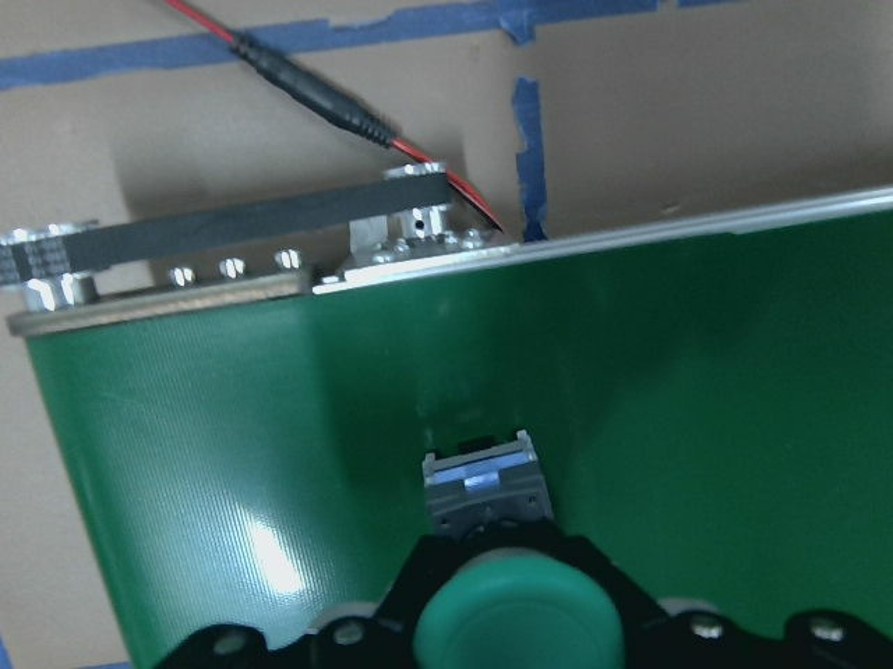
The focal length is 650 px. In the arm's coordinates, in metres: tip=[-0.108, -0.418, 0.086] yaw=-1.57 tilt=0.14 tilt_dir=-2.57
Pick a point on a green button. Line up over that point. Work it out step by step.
Green button: pixel (519, 612)
Going straight down, the gripper lands at: (487, 518)
Error right in the image ≈ -0.002 m
Error up in the image ≈ 0.016 m, after correcting for the viewing angle (in raw pixels, the point is below the landing spot)
Image right, in the arm's axes = (cos(yaw), sin(yaw)) = (cos(-1.57), sin(-1.57)) = (0.001, -1.000)
Image up, in the arm's axes = (-sin(yaw), cos(yaw)) = (1.000, 0.001)
Move = error right × image right + error up × image up = -0.002 × (0.001, -1.000) + 0.016 × (1.000, 0.001) = (0.016, 0.002) m
New position = tip + move = (-0.108, -0.418) + (0.016, 0.002) = (-0.092, -0.416) m
Distance to move = √(0.016² + 0.002²) = 0.016 m
Lined up to begin with (within 0.02 m)? 0.016 < 0.02, so yes
